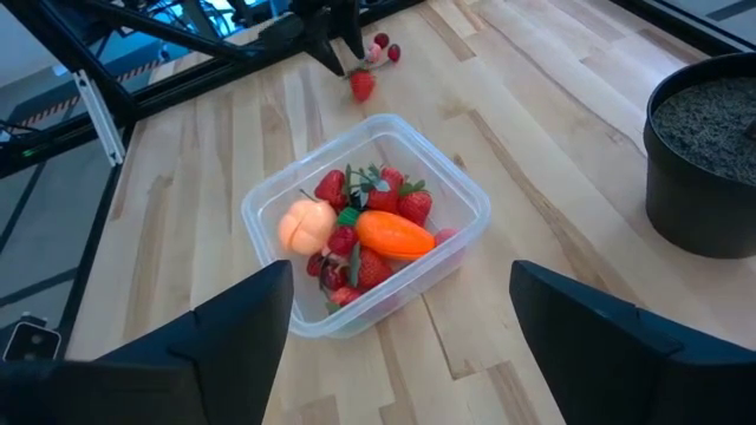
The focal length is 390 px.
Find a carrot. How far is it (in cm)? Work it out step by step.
Position in the image: (390, 234)
Edge pixels: (376, 251), (395, 214)
Apparent size = √((395 - 376)² + (251 - 214)²) = 42 px
True size ≈ 3.5 cm
Distance from the camera = focal length × true size / apparent size = 390 × 3.5 / 42 = 32.5 cm
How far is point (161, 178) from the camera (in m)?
0.529
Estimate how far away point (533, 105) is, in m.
0.416
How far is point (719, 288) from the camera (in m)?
0.259
